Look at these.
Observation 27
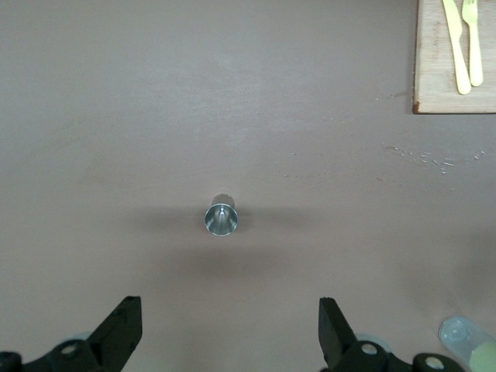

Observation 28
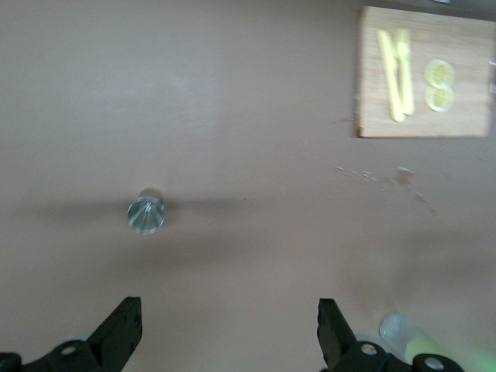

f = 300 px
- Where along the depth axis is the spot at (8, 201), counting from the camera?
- 45.7 centimeters
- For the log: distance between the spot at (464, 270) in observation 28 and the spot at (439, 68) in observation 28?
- 48.8 centimeters
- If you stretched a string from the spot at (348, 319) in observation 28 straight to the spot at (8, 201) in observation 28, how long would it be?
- 68.0 centimeters
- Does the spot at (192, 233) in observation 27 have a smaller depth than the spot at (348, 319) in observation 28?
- yes
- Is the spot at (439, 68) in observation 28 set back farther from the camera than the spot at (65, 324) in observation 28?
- yes
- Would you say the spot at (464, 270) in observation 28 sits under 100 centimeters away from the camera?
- yes
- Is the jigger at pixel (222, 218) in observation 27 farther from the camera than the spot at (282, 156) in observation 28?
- no
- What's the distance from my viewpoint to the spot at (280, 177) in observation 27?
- 54.6 centimeters
